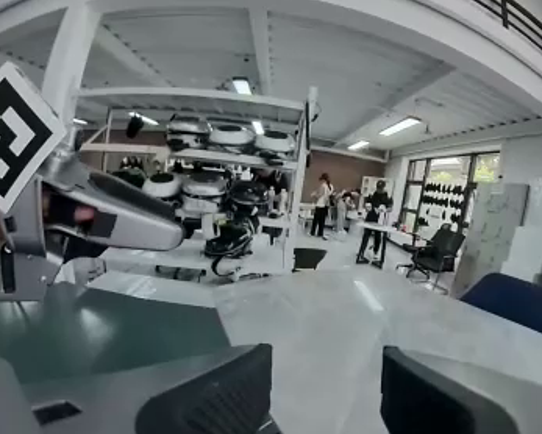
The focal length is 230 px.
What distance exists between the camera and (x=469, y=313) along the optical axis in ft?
1.637

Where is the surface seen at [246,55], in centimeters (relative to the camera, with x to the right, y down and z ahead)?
(-41.8, -214.5, 290.2)

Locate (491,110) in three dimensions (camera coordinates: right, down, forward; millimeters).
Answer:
(3113, -1694, 2354)

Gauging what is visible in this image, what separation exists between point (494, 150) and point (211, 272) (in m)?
5.122

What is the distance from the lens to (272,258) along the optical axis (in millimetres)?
2065

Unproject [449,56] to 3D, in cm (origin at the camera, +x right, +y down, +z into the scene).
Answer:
(145.3, -146.5, 146.4)

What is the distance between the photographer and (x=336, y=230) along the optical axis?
6.392m

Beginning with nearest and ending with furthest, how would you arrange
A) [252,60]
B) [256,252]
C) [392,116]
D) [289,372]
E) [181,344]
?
[289,372]
[181,344]
[256,252]
[252,60]
[392,116]

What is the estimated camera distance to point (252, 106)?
73.91 inches

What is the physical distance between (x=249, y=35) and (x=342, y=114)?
8.336ft

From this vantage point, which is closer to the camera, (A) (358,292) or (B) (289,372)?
(B) (289,372)

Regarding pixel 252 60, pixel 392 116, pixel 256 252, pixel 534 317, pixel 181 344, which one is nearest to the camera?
pixel 534 317

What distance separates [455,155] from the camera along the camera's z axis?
3.941m

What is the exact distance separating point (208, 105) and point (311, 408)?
218.1cm

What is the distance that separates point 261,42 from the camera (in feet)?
7.630

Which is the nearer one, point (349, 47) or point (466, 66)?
point (466, 66)

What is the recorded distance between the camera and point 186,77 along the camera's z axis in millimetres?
3796

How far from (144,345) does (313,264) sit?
1.747m

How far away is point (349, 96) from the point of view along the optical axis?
348.1cm

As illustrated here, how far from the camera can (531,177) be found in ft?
6.771

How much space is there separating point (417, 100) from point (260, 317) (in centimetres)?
387.5

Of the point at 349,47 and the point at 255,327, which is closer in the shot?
the point at 255,327

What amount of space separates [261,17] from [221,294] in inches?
96.31
